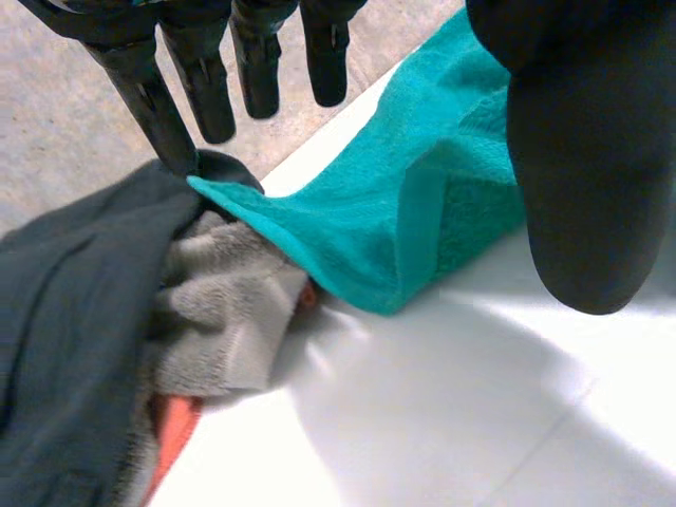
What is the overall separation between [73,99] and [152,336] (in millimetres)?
423

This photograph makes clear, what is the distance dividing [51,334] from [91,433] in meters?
0.06

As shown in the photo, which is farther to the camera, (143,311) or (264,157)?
(264,157)

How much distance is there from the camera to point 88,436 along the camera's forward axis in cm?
16.6

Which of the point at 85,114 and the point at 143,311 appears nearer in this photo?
the point at 143,311

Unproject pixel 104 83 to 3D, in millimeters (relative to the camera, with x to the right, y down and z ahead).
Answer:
(-282, -208, 494)

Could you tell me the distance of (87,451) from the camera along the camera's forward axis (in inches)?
6.44

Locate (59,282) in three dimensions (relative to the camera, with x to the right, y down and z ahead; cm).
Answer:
(-14.0, 1.3, 20.6)

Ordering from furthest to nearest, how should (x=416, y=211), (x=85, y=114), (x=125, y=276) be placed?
(x=85, y=114), (x=125, y=276), (x=416, y=211)

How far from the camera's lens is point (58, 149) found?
1.660 feet

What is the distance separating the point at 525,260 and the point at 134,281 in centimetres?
18.1

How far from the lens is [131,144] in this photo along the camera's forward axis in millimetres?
529

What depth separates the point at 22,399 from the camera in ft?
0.60

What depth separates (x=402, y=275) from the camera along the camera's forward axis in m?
0.17

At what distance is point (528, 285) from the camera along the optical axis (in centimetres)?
15.7

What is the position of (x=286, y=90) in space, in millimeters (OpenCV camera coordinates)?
(-75, -238, 590)

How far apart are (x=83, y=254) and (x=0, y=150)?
0.40 metres

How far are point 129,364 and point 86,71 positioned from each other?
451 mm

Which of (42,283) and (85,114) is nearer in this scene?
(42,283)

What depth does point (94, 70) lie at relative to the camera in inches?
19.10

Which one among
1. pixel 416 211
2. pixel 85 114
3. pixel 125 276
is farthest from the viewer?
pixel 85 114

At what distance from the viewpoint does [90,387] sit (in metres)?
0.17
